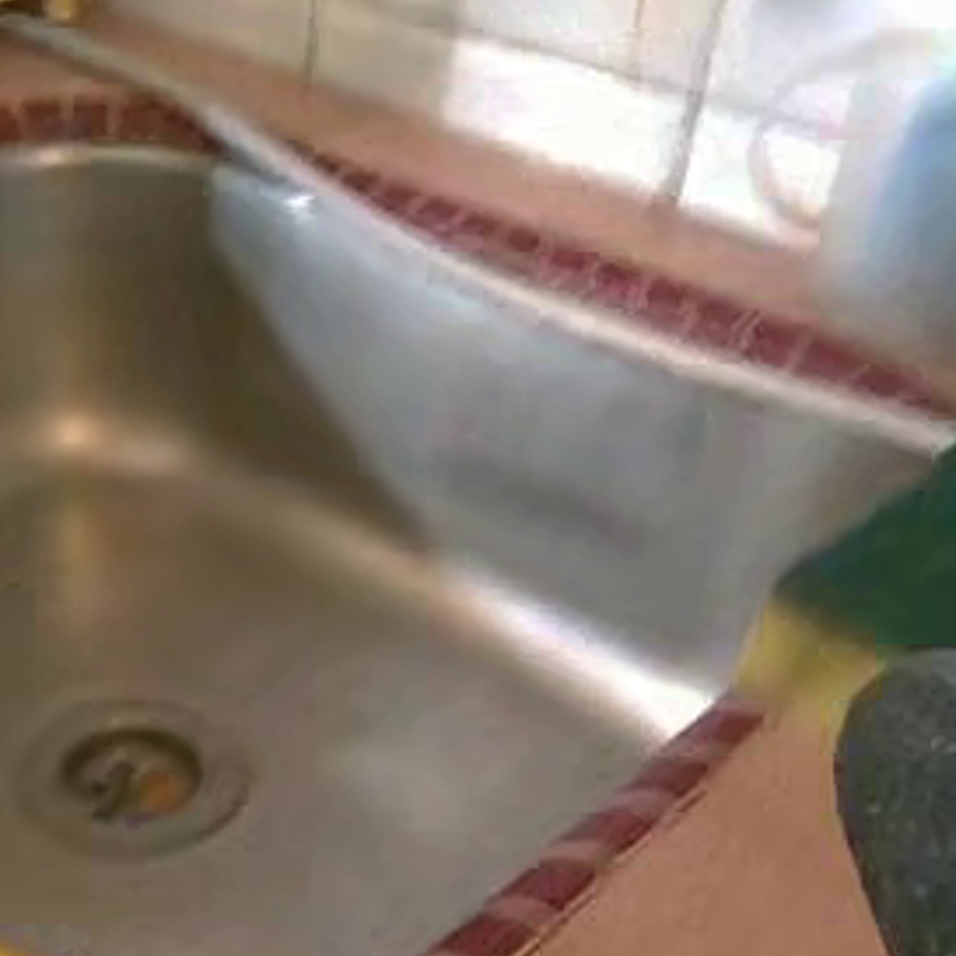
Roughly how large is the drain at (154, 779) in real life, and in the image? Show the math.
Actual span ≈ 8.0 cm
Endpoints: (22, 779), (246, 779)
Span in the image = 246 − 22 = 224 px
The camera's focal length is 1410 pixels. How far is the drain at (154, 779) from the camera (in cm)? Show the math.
Distance = focal length × actual span ÷ span in the image = 1410 × 8.0 ÷ 224 = 50.4 cm
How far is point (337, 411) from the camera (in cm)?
57.2
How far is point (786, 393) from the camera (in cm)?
41.4
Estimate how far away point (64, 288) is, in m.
0.594
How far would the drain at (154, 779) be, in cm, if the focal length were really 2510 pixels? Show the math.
Distance = focal length × actual span ÷ span in the image = 2510 × 8.0 ÷ 224 = 89.6 cm
